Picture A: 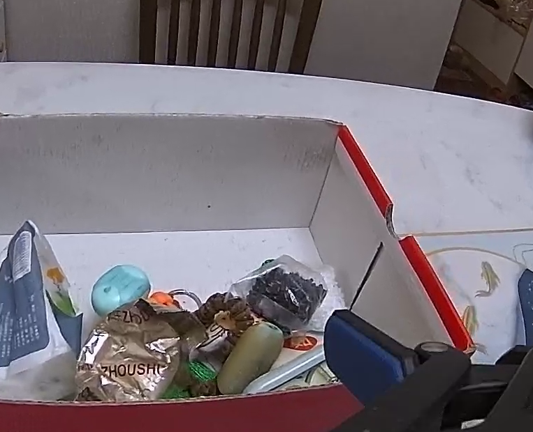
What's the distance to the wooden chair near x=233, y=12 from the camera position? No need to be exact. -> 123cm
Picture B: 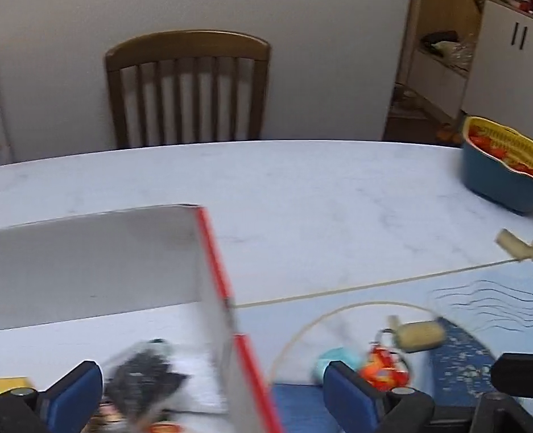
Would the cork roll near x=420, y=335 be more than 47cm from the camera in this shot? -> No
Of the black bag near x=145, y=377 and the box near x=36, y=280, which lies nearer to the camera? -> The black bag
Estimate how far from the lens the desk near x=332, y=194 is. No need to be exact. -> 55cm
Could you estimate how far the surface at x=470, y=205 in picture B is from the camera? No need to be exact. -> 58cm
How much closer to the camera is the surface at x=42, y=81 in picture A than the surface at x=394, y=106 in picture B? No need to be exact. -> 227cm
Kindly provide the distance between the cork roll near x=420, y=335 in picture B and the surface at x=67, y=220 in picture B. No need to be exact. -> 31cm
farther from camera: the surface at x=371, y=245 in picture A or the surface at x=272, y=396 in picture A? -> The surface at x=371, y=245 in picture A
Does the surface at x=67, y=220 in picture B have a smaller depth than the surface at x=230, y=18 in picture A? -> Yes
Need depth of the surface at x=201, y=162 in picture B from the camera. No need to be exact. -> 58cm
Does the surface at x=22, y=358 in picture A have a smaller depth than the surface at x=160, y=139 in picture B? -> Yes
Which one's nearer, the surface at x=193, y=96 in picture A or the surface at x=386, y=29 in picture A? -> The surface at x=193, y=96 in picture A
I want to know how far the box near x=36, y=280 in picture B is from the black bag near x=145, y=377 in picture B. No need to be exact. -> 13cm
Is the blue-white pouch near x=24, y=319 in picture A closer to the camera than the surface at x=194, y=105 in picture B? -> Yes
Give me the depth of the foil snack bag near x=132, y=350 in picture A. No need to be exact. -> 25cm
